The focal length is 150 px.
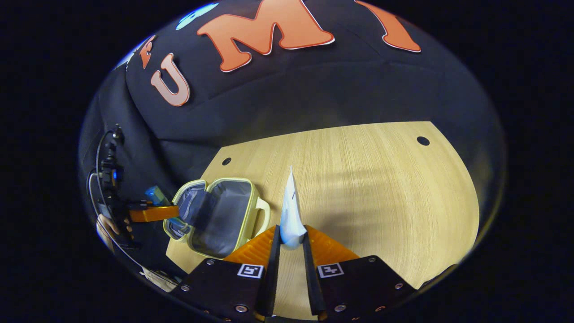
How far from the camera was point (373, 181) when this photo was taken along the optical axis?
14.05 inches

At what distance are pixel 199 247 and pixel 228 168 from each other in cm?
41.7

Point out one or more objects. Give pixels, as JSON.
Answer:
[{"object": "tube", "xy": [290, 211]}]

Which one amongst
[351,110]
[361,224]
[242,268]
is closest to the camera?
[242,268]

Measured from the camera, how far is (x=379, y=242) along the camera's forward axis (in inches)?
9.27

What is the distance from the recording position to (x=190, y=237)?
0.334 meters

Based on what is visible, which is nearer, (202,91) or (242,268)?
(242,268)

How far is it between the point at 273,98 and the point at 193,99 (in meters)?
0.348

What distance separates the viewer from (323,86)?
40.2cm

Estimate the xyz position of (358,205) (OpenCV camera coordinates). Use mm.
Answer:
(181, 115, 325)

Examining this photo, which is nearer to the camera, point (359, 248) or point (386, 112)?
point (359, 248)

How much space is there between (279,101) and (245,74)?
172mm

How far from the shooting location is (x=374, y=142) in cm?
45.4

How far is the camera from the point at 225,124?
1.949 feet

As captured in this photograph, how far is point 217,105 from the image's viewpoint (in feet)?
1.623

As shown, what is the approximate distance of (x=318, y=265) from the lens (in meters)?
0.075

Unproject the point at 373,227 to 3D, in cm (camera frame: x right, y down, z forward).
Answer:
(20.2, 16.5, 26.9)

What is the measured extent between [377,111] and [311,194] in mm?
429
